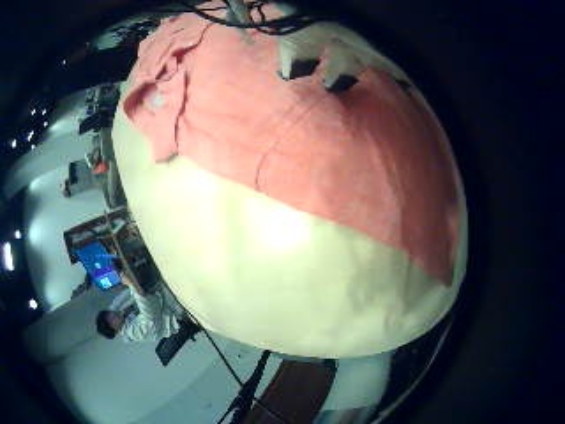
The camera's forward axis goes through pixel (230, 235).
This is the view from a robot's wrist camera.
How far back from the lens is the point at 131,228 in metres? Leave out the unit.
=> 2.292
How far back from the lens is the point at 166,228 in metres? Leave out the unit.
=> 0.207
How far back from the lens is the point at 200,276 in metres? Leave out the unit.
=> 0.195
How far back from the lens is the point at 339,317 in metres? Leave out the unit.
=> 0.083
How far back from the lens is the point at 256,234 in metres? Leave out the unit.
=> 0.107
